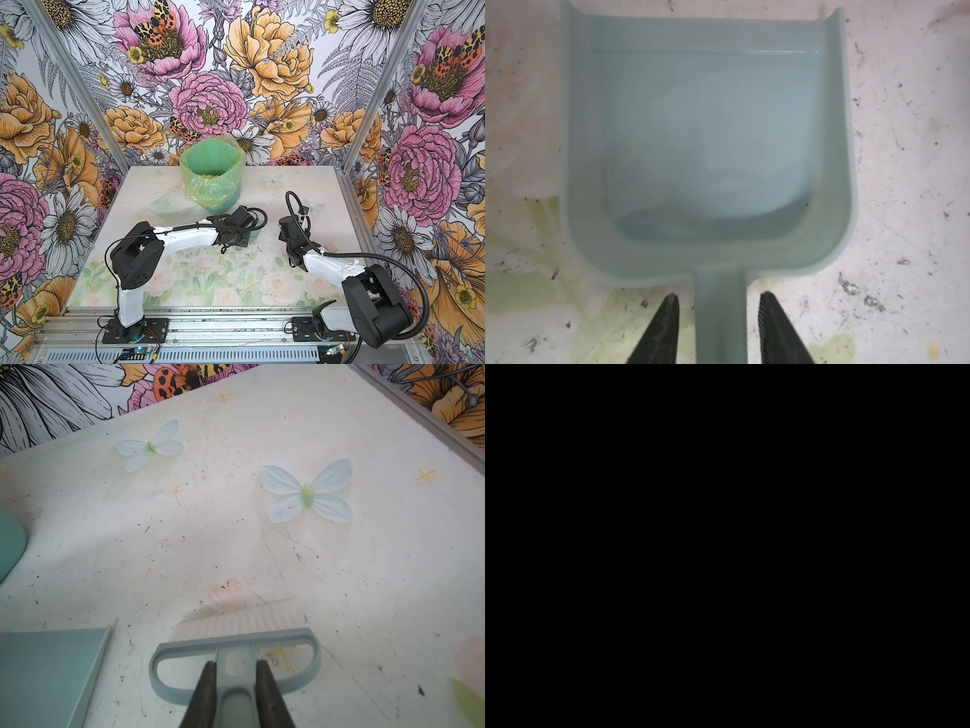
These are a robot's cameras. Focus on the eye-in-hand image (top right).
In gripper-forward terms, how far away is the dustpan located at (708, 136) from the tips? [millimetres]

About 56mm, forward only.

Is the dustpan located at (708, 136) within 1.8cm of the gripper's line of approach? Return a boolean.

False

